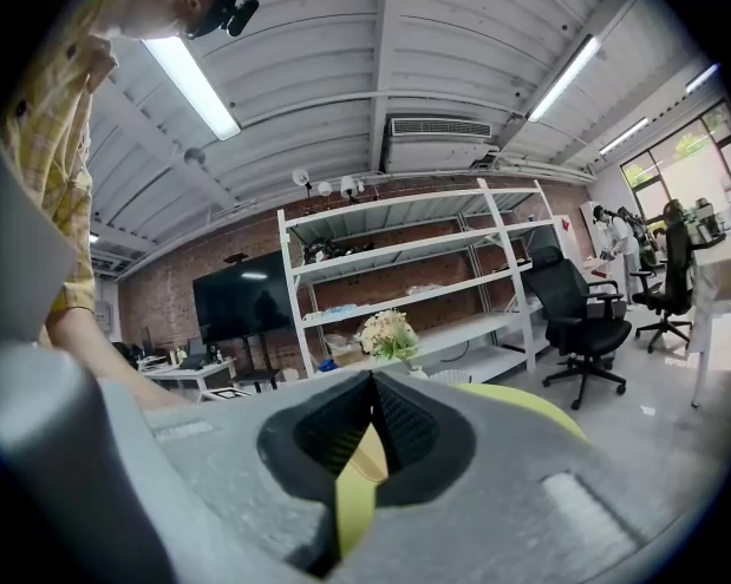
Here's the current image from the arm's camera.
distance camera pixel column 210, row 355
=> Maybe 1873 mm.
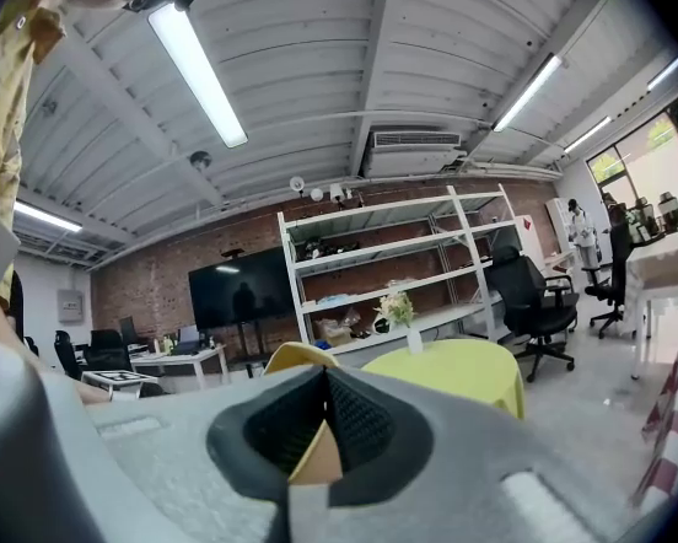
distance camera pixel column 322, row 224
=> Maybe 2103 mm.
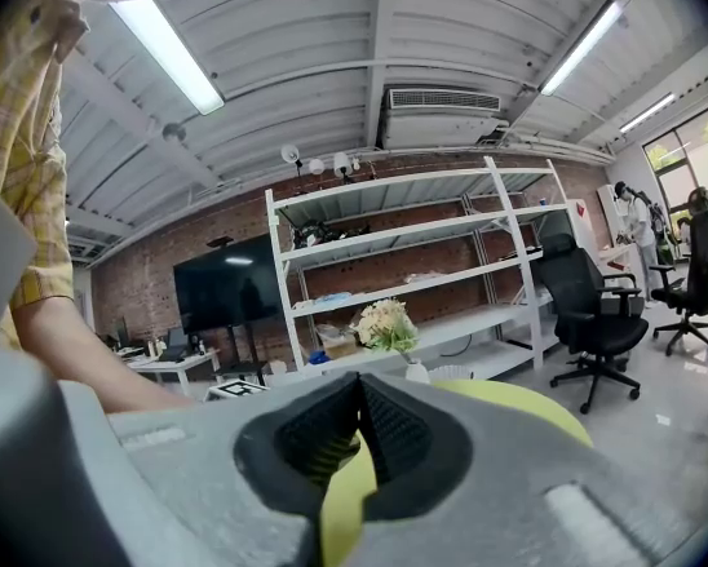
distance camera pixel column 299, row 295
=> Maybe 2117 mm.
